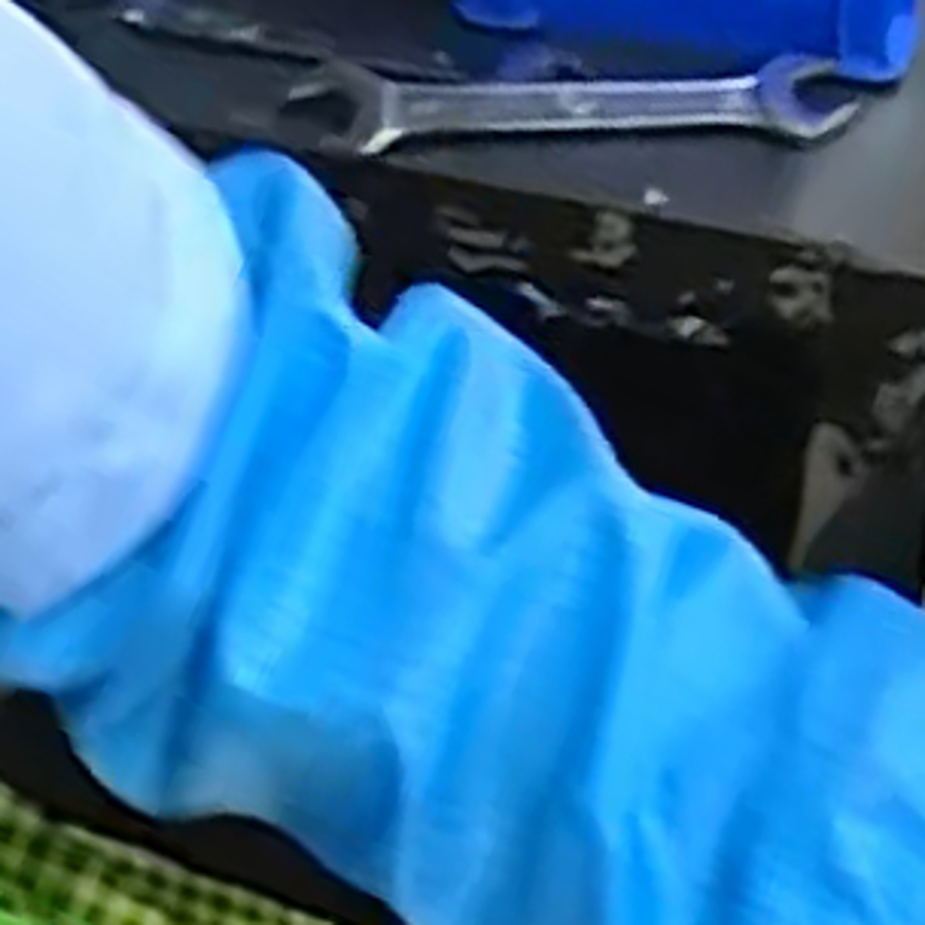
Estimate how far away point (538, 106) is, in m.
0.541
